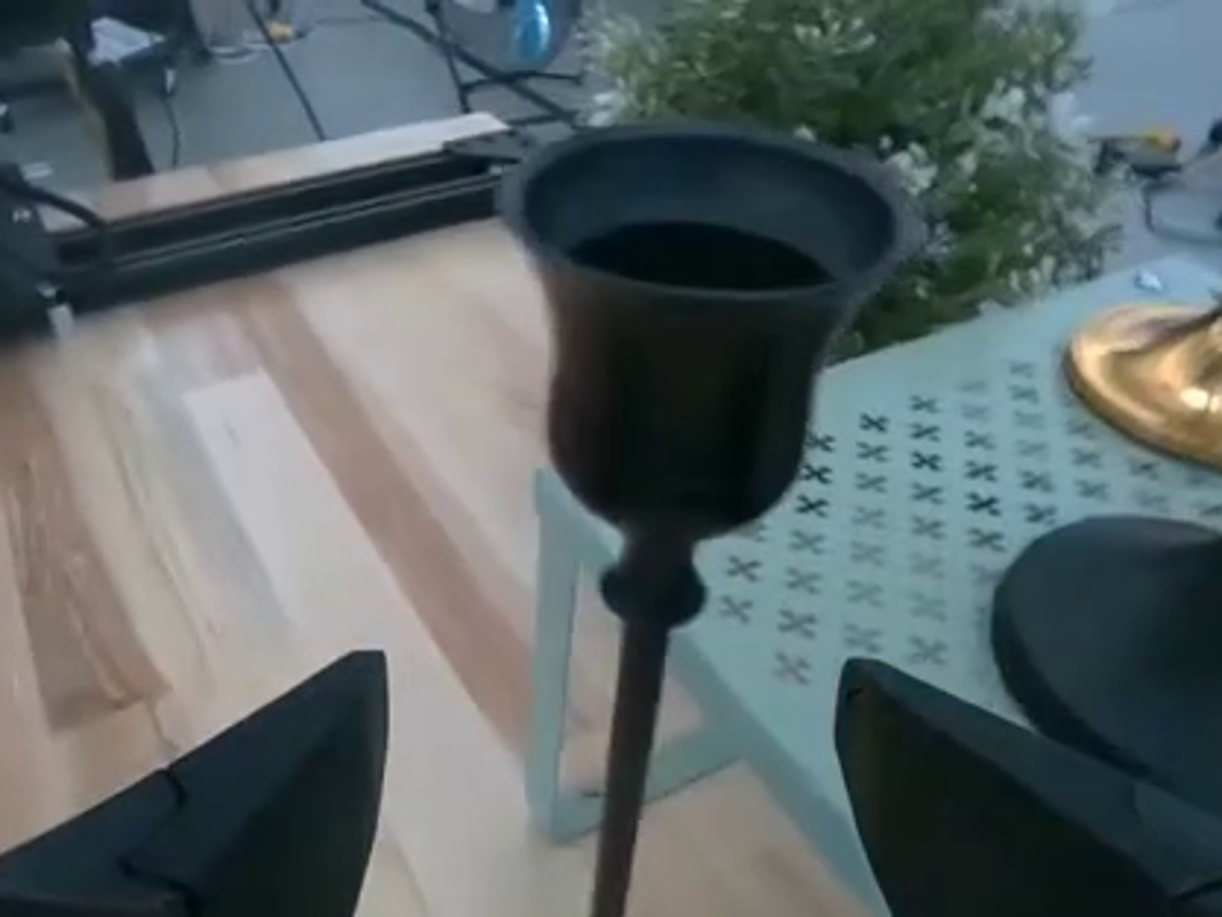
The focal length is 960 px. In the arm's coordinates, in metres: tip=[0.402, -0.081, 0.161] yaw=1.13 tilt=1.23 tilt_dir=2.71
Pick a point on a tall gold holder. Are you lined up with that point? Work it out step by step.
Tall gold holder: at (1211, 382)
Where the gripper would land, going straight down: (616, 694)
Offset right in the image ~ 0.139 m
Offset up in the image ~ 0.109 m
Image right, in the arm's axes = (cos(yaw), sin(yaw)) = (cos(1.13), sin(1.13)) = (0.427, 0.904)
Image up, in the arm's axes = (-sin(yaw), cos(yaw)) = (-0.904, 0.427)
Move = offset right * image right + offset up * image up = 0.139 * (0.427, 0.904) + 0.109 * (-0.904, 0.427) = (-0.039, 0.172) m
New position = tip + move = (0.402, -0.081) + (-0.039, 0.172) = (0.363, 0.091) m
Distance to move = sqrt((-0.039)**2 + 0.172**2) = 0.176 m
Lined up (within 0.02 m)? 0.176 >= 0.02, so no
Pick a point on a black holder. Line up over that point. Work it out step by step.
Black holder: at (1200, 657)
Where the gripper would land, going straight down: (616, 694)
Offset right in the image ~ 0.091 m
Offset up in the image ~ 0.026 m
Image right, in the arm's axes = (cos(yaw), sin(yaw)) = (cos(1.13), sin(1.13)) = (0.427, 0.904)
Image up, in the arm's axes = (-sin(yaw), cos(yaw)) = (-0.904, 0.427)
Move = offset right * image right + offset up * image up = 0.091 * (0.427, 0.904) + 0.026 * (-0.904, 0.427) = (0.015, 0.093) m
New position = tip + move = (0.402, -0.081) + (0.015, 0.093) = (0.417, 0.012) m
Distance to move = sqrt(0.015**2 + 0.093**2) = 0.094 m
Lined up before moving (within 0.02 m)? 0.094 >= 0.02, so no
